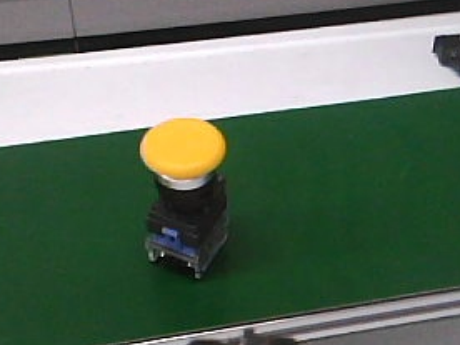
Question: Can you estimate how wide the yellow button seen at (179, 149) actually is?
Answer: around 3.6cm

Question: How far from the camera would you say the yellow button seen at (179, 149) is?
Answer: around 34.6cm

